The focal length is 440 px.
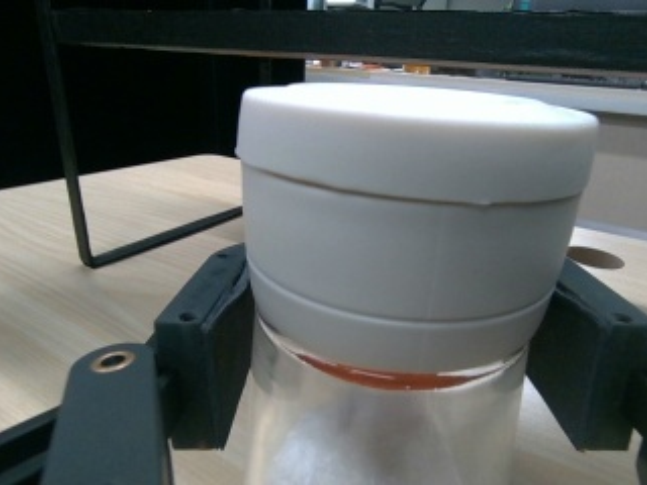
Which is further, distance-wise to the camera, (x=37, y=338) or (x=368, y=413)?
(x=37, y=338)

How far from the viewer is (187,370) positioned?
0.074 m

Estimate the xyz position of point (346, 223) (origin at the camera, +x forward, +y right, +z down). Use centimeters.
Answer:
(6.2, 0.3, -0.3)

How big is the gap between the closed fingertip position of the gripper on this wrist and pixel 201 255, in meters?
0.252

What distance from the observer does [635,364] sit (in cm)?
7.2

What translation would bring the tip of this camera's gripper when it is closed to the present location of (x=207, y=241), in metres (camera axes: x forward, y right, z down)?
(0.253, -0.109, -0.007)

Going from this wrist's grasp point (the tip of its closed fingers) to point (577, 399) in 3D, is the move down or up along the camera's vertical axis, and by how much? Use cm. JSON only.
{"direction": "down", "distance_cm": 2.2}

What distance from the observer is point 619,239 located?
16.17 inches

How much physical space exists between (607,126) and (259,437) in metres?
1.635

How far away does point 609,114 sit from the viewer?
135.5cm

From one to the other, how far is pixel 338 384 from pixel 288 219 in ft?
0.094

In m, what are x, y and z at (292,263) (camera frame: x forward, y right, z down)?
(0.069, -0.005, 0.003)

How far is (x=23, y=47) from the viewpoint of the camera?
3.709ft

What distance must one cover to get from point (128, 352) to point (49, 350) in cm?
19.4

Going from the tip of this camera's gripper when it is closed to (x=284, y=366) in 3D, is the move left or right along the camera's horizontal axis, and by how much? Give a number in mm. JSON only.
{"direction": "left", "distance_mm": 21}

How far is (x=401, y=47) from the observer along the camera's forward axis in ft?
0.492

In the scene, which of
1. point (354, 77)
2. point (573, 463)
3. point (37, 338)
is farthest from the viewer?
point (354, 77)

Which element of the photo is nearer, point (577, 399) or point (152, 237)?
point (577, 399)

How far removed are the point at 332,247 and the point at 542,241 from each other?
33 millimetres

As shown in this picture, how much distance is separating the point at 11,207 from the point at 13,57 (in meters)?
0.945

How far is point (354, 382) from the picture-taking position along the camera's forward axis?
0.071 metres

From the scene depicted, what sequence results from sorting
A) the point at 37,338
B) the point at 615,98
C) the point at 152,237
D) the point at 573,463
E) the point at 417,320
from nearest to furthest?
the point at 417,320 < the point at 573,463 < the point at 37,338 < the point at 152,237 < the point at 615,98

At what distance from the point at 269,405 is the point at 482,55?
0.395ft

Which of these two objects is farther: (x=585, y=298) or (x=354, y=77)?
(x=354, y=77)

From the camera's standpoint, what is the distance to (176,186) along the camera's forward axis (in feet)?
1.656

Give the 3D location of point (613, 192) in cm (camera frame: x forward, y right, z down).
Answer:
(142.0, 97.4, -16.6)

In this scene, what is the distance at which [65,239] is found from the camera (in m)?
0.355
